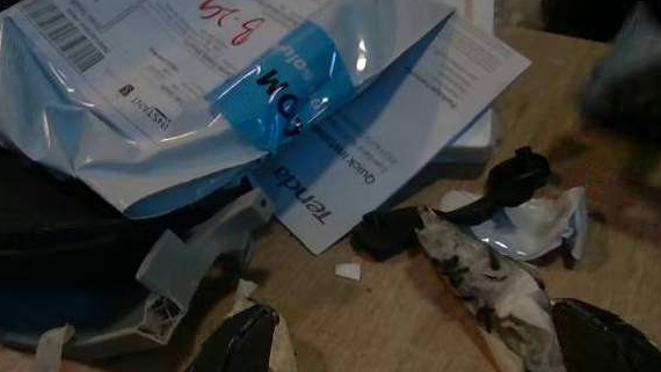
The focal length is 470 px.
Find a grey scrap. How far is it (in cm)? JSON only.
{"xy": [498, 289], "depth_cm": 16.4}
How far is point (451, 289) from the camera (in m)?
0.17
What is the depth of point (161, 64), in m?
0.20
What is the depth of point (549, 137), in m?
0.25
